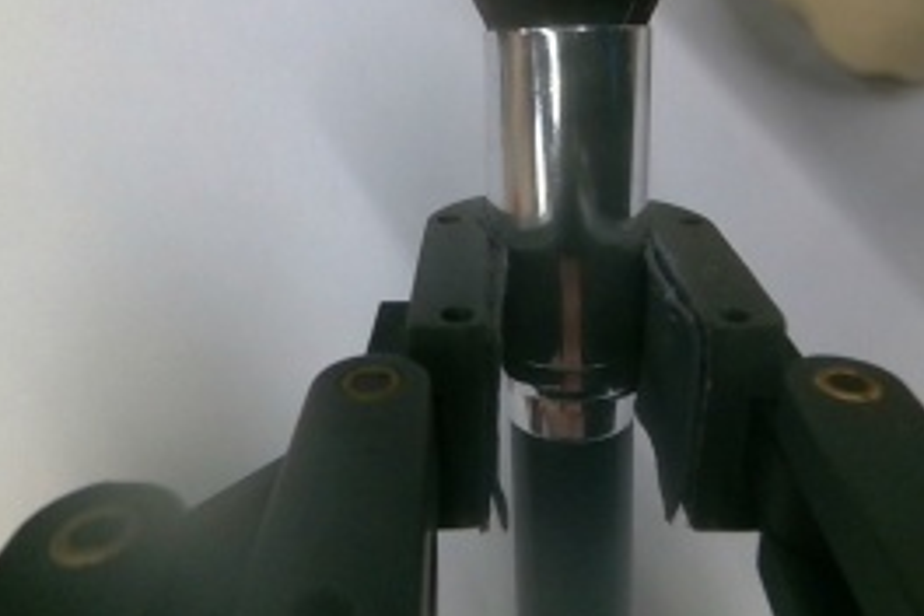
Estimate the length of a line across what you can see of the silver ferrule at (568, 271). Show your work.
Real size ≈ 4.6 cm
Endpoints: (568, 29), (568, 439)
Size in the image = 439 − 29 = 410 px
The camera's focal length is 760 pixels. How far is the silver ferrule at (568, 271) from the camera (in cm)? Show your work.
Depth = focal length × real size / size in the image = 760 × 4.6 / 410 = 8.5 cm
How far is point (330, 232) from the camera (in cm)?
17.5
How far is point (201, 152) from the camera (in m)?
0.18
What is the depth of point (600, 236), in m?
0.08
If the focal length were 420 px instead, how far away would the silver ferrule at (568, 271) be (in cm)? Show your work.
Depth = focal length × real size / size in the image = 420 × 4.6 / 410 = 4.7 cm
